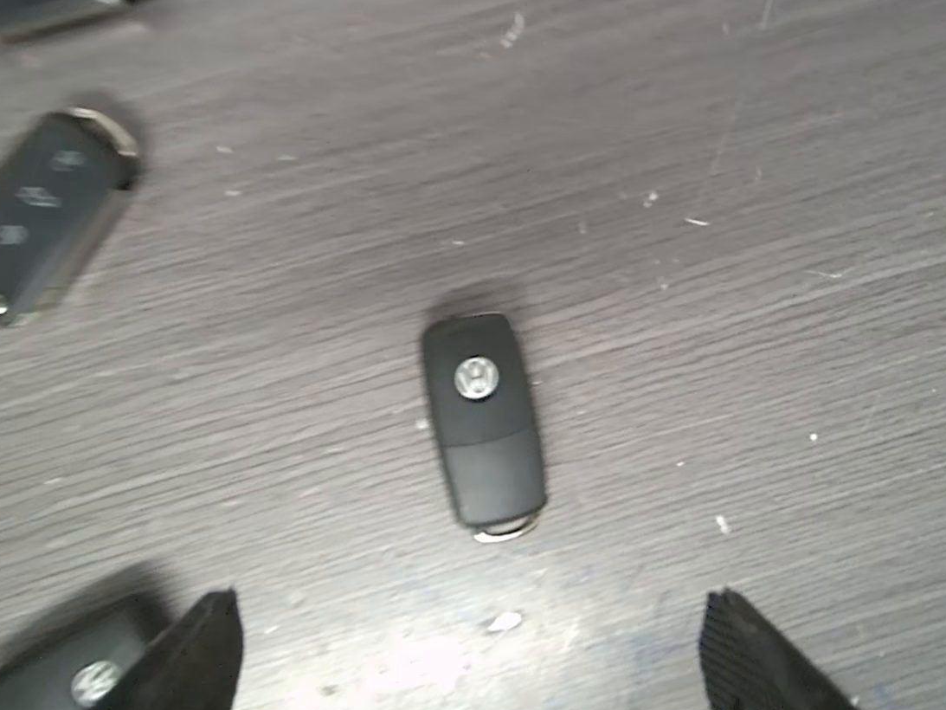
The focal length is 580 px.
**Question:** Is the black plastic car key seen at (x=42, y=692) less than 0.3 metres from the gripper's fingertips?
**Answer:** Yes.

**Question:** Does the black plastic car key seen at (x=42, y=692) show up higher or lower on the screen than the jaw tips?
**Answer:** Lower.

